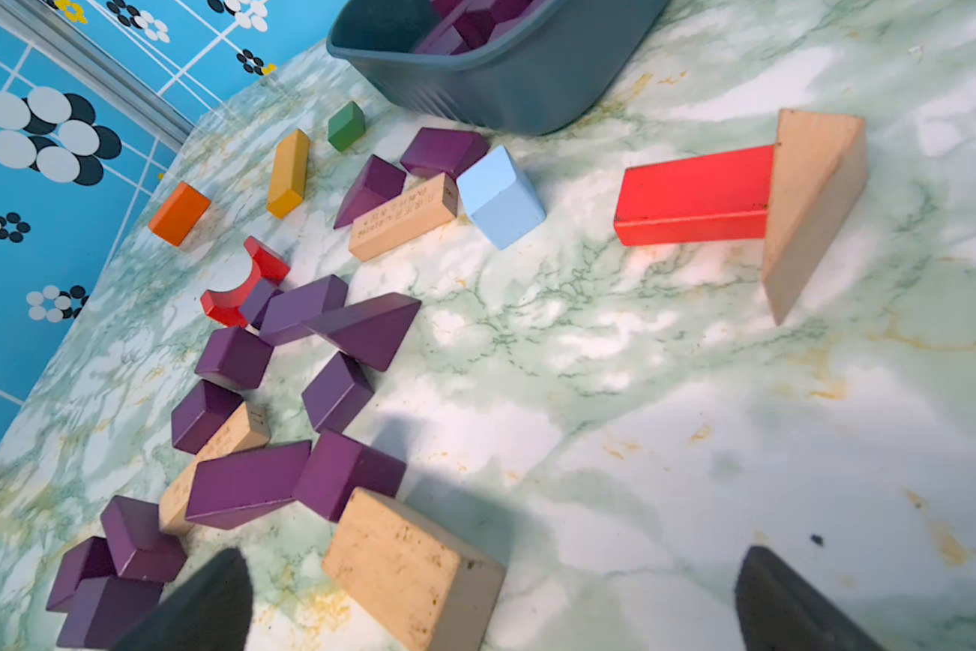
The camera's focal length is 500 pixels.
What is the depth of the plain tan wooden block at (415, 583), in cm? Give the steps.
True size ≈ 6.2 cm
Edges: (334, 535), (486, 626)
Apparent size = √((486 − 334)² + (626 − 535)²) = 177 px
Distance = focal length × true size ÷ apparent size = 500 × 6.2 ÷ 177 = 17.5 cm
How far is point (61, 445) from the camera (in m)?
0.444
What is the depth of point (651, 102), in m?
0.252
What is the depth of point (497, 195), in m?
0.234
